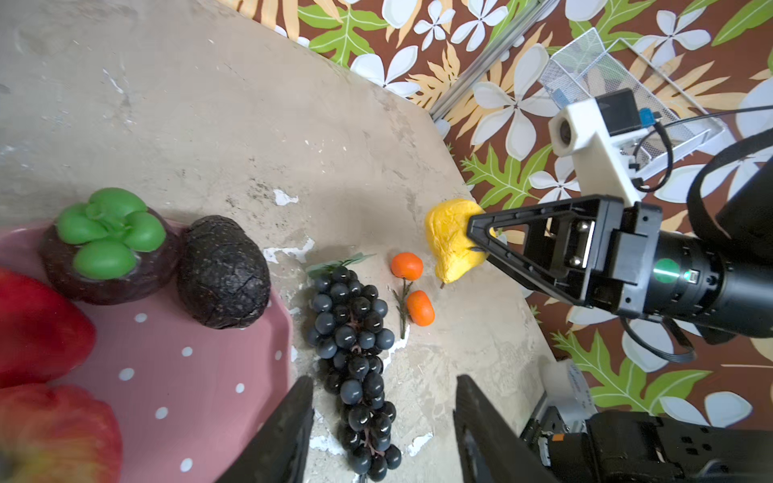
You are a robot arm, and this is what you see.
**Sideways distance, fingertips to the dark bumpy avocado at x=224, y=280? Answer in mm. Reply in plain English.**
Lining my fingers up with the dark bumpy avocado at x=224, y=280 takes a sideways move of 104 mm to the left.

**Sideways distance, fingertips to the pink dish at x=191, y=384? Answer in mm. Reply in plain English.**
Lining my fingers up with the pink dish at x=191, y=384 takes a sideways move of 131 mm to the left.

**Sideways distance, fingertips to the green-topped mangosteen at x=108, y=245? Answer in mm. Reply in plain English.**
Lining my fingers up with the green-topped mangosteen at x=108, y=245 takes a sideways move of 145 mm to the left.

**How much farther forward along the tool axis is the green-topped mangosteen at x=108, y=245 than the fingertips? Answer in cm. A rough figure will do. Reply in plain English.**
Along the gripper's pointing direction, the green-topped mangosteen at x=108, y=245 lies ahead of the fingertips by 6 cm.

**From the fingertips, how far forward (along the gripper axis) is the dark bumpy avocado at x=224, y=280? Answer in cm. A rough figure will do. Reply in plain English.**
Along the gripper's pointing direction, the dark bumpy avocado at x=224, y=280 lies ahead of the fingertips by 8 cm.

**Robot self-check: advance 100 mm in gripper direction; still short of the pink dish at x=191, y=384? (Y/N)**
N

